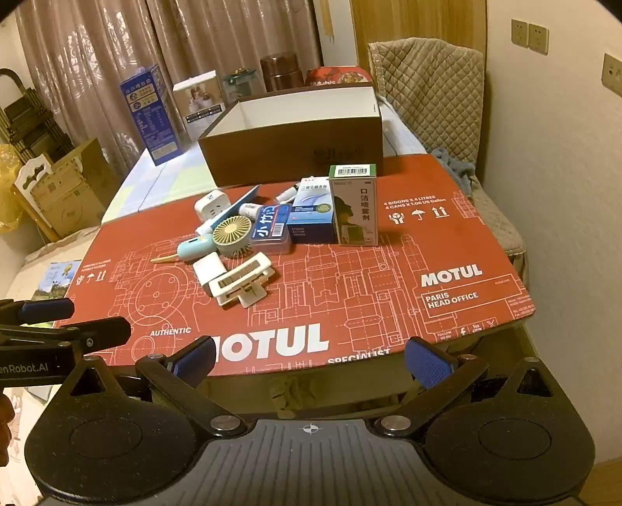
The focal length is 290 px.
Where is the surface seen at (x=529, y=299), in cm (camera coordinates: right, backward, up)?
(28.0, -29.5, -3.9)

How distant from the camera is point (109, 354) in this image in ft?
1.12

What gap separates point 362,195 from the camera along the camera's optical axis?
33.5cm

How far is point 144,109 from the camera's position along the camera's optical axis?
58.8 cm

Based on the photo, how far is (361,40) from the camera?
2.243 feet

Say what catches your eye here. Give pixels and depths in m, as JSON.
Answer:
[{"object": "quilted chair", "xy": [432, 86], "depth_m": 0.748}]

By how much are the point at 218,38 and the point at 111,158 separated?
1.09 metres

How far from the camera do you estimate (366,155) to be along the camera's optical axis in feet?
1.56

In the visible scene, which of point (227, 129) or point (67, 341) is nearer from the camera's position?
point (67, 341)

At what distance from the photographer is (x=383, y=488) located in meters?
0.04

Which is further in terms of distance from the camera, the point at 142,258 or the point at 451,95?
the point at 451,95

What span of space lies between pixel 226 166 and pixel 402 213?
1.113ft

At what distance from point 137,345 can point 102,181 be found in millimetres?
1247

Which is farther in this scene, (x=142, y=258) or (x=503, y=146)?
(x=503, y=146)

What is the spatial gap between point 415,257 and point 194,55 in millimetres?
1647

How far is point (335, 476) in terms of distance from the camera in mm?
42

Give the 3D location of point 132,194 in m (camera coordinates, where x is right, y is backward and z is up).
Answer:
(-0.467, -0.643, 0.197)

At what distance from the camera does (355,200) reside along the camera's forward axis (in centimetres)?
34.2
